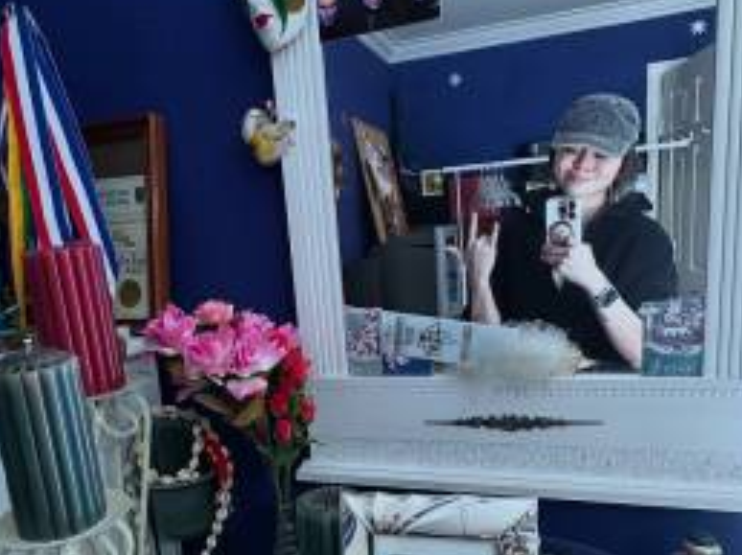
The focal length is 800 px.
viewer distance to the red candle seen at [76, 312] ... 27.1 inches.
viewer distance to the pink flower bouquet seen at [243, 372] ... 29.4 inches.
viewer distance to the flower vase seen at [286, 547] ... 33.7 inches.
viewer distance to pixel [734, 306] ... 27.2 inches.
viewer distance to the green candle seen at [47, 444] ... 23.8 inches.
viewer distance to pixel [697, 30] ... 26.0 inches.
